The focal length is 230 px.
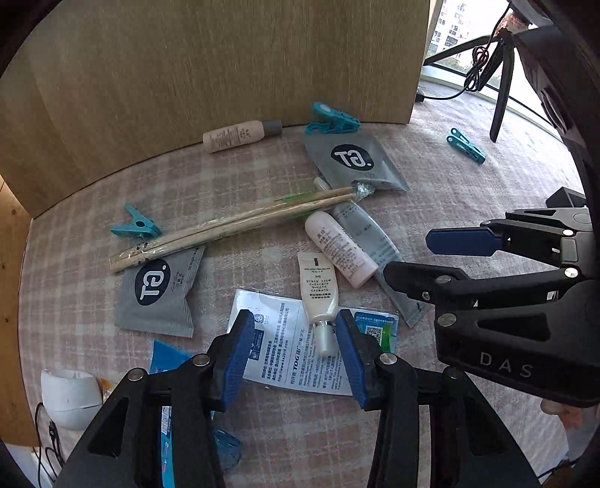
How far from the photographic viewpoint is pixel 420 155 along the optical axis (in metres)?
0.191

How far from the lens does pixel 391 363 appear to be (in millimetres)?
70

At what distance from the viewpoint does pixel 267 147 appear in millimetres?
189

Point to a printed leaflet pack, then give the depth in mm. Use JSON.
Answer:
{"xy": [277, 349], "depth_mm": 128}

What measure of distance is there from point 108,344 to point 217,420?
10.8cm

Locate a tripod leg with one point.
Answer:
(502, 94)

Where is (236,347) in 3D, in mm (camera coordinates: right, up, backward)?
(-25, -38, -86)

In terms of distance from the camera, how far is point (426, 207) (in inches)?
6.68

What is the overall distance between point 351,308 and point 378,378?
7.2cm

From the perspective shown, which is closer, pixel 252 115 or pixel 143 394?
pixel 143 394

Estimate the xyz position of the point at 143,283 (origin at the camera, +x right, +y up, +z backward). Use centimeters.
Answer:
(-11.4, -2.2, -14.3)

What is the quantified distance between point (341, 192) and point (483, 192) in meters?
0.171

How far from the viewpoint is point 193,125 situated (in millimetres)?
174

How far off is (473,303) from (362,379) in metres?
0.052

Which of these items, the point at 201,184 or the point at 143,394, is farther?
the point at 201,184

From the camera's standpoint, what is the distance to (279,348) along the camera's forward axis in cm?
12.8

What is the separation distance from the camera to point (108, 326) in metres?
0.134

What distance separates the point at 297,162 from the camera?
0.183 m

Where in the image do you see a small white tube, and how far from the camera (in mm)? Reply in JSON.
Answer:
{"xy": [318, 293], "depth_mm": 134}

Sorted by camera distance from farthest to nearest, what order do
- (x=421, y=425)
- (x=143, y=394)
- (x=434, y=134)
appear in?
(x=434, y=134) > (x=421, y=425) > (x=143, y=394)
